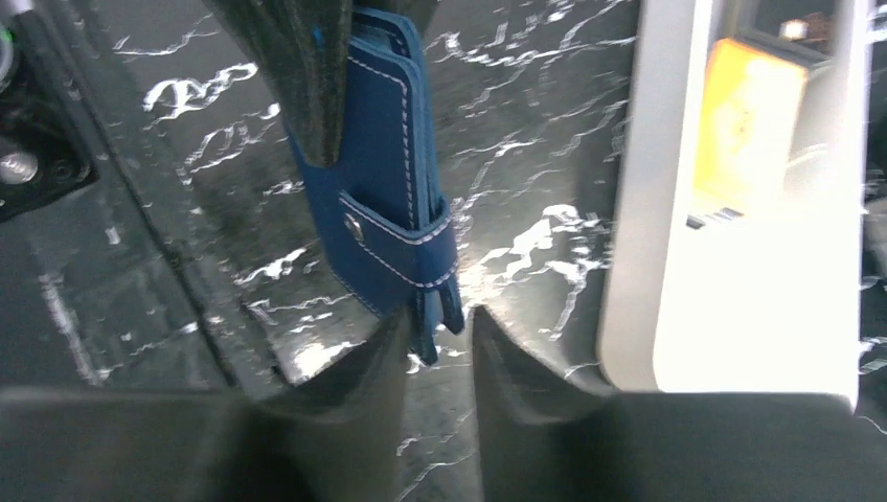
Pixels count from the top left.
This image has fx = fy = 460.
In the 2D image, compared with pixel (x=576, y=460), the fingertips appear higher.
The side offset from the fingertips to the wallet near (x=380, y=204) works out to 9 mm left.
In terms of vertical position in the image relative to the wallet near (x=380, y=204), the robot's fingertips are further down.
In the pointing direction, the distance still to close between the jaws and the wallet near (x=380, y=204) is 6 mm.
